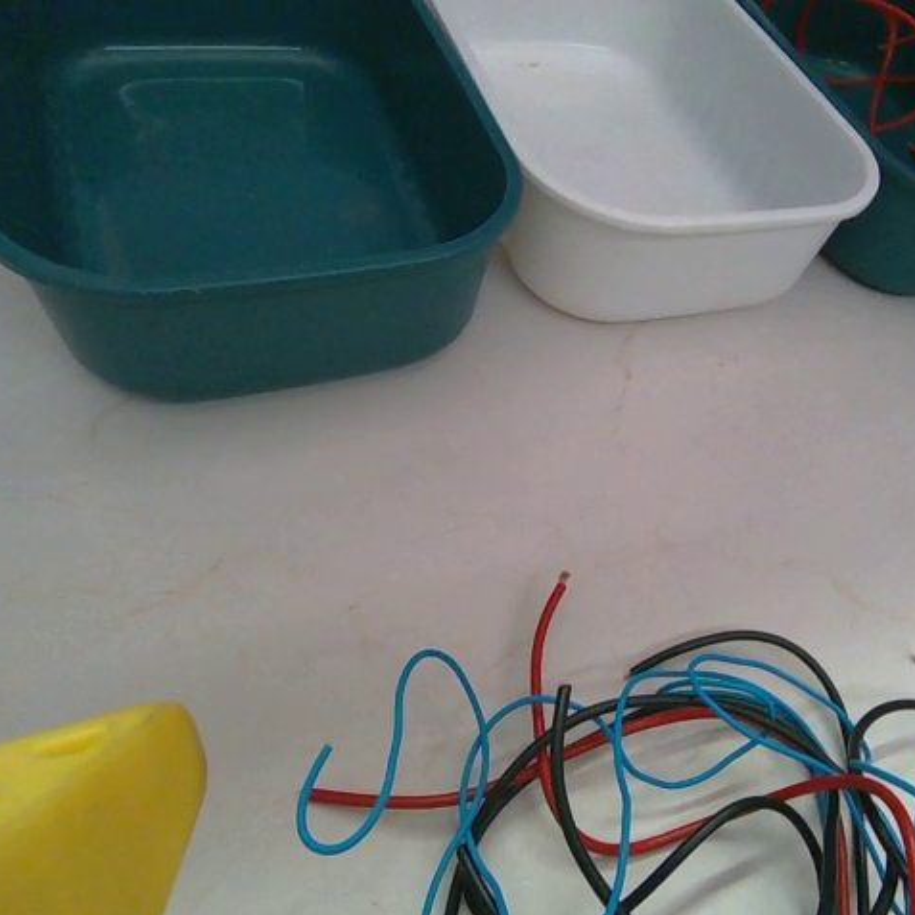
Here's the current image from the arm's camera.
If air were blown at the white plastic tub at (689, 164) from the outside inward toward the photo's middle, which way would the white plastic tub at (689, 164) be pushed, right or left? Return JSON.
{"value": "left"}

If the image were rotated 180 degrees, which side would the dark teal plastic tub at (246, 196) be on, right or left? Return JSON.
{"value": "right"}

